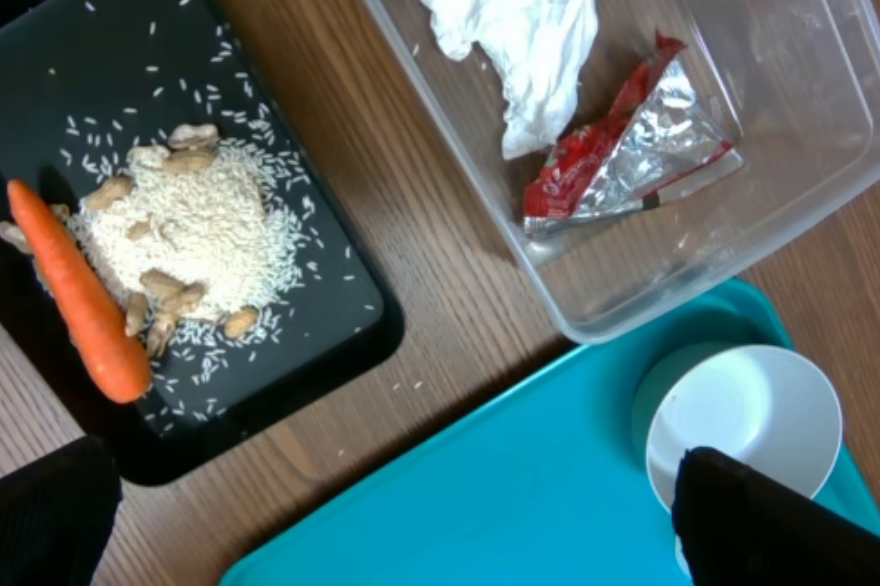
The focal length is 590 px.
Q1. How far apart are the fingertips and the black tray near (x=24, y=51)? Use cm.
A1. 33.3 cm

Q2. How far from the tips of my gripper is the teal tray near (x=515, y=503)? Use cm.
A2. 33.0 cm

Q3. Determine if the carrot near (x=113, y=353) is positioned left of the end effector.
A3. yes

Q4. How far is the foil wrapper from the end of the gripper fingers? Use cm.
A4. 26.8 cm

Q5. The carrot: still ahead of the fingertips after they advance 10 cm in the direction they face?
A5. yes

